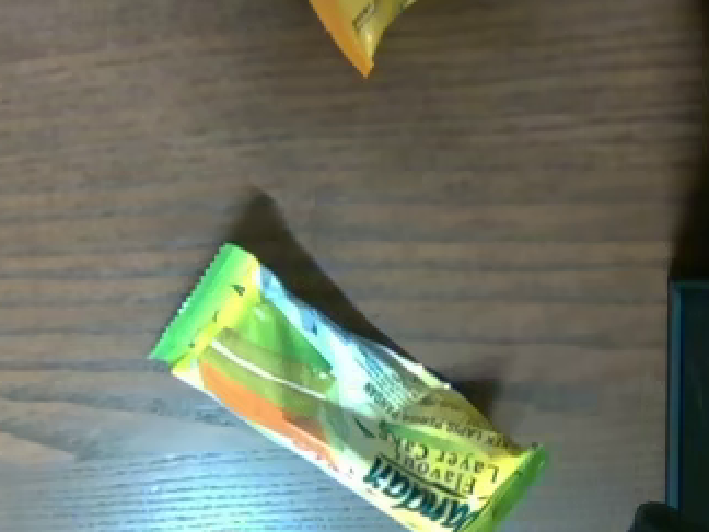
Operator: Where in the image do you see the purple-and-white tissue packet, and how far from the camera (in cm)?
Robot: I don't see a purple-and-white tissue packet.
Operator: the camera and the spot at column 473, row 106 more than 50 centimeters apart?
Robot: no
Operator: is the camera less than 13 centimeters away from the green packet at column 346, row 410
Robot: no
